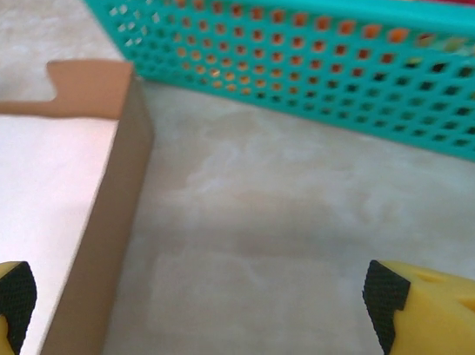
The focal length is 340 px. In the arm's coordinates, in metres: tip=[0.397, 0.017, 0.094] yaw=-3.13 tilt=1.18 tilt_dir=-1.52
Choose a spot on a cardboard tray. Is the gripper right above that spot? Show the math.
Cardboard tray: at (117, 190)
Where the gripper would land: (219, 346)
Gap right in the image ≈ -0.047 m
Gap up in the image ≈ 0.065 m
Image right, in the arm's axes = (cos(yaw), sin(yaw)) = (cos(-3.13), sin(-3.13)) = (-1.000, -0.012)
Image up, in the arm's axes = (-sin(yaw), cos(yaw)) = (0.012, -1.000)
Move = gap right × image right + gap up × image up = -0.047 × (-1.000, -0.012) + 0.065 × (0.012, -1.000) = (0.048, -0.064) m
Goal = tip + move = (0.397, 0.017) + (0.048, -0.064) = (0.445, -0.047) m
Length of the move = √(0.048² + (-0.064)²) = 0.080 m
Lined up (within 0.02 m)? 0.080 ≥ 0.02, so no
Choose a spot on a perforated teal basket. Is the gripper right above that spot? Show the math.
Perforated teal basket: at (312, 52)
Where the gripper would land: (219, 346)
Gap right in the image ≈ 0.057 m
Gap up in the image ≈ 0.115 m
Image right, in the arm's axes = (cos(yaw), sin(yaw)) = (cos(-3.13), sin(-3.13)) = (-1.000, -0.012)
Image up, in the arm's axes = (-sin(yaw), cos(yaw)) = (0.012, -1.000)
Move = gap right × image right + gap up × image up = 0.057 × (-1.000, -0.012) + 0.115 × (0.012, -1.000) = (-0.056, -0.116) m
Goal = tip + move = (0.397, 0.017) + (-0.056, -0.116) = (0.341, -0.099) m
Length of the move = √((-0.056)² + (-0.116)²) = 0.129 m
Lined up (within 0.02 m)? 0.129 ≥ 0.02, so no
